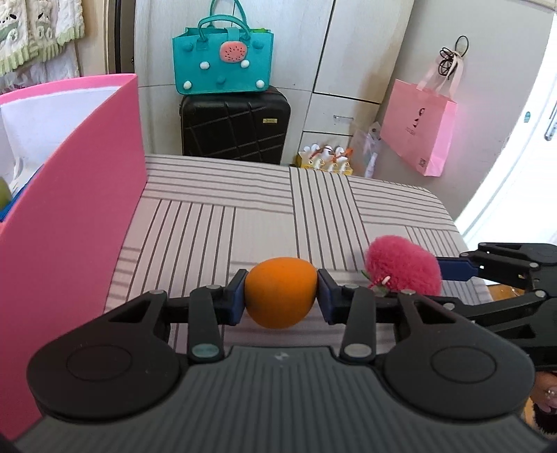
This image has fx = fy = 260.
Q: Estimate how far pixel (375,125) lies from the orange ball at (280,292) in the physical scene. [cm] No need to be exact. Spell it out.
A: One hundred twelve centimetres.
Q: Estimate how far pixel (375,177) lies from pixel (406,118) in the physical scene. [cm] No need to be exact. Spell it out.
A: Thirty-six centimetres.
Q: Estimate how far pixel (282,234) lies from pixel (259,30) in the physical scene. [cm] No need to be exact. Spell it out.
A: Eighty centimetres.
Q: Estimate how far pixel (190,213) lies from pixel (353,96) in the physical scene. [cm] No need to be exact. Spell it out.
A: One hundred one centimetres.
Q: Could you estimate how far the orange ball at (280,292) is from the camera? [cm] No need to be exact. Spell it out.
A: Thirteen centimetres.
